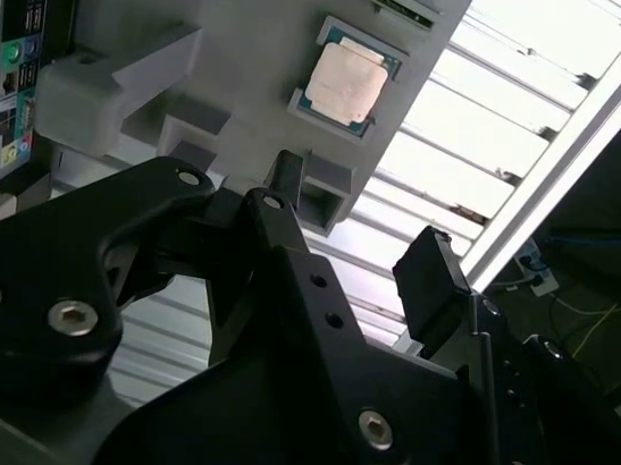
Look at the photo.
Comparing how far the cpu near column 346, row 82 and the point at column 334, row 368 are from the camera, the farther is the cpu near column 346, row 82.
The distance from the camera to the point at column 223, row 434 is 61 millimeters.
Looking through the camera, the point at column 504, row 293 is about 1399 millimeters away.
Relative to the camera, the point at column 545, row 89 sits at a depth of 295 millimeters.
